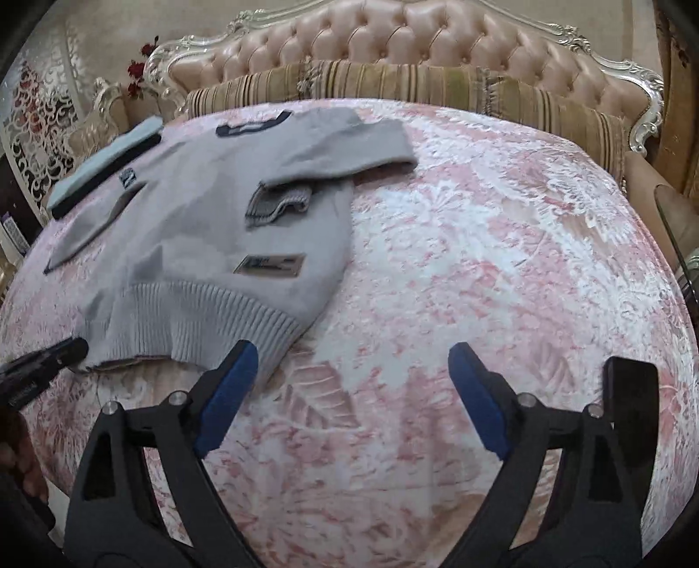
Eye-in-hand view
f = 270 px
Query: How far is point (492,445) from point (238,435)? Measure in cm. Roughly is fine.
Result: 13 centimetres
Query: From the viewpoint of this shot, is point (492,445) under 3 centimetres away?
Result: No
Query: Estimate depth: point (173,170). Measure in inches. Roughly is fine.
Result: 13 inches
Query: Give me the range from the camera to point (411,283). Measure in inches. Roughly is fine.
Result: 7 inches
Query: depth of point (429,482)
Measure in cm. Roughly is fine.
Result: 10 centimetres
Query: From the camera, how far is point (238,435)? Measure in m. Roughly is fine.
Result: 0.12 metres
